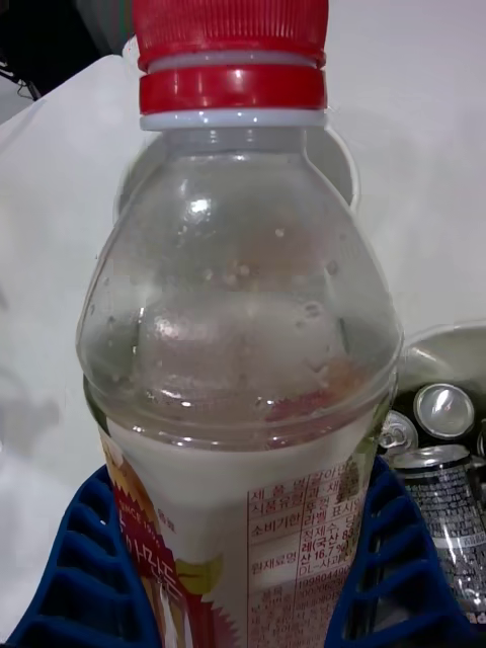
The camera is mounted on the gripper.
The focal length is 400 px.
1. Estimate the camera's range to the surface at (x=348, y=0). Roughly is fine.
69 cm
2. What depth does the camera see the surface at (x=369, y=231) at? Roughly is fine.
54 cm
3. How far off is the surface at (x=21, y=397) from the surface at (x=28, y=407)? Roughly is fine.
2 cm
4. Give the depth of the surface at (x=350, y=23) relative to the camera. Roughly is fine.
68 cm
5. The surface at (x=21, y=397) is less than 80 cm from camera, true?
yes
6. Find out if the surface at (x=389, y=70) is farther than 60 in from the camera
no
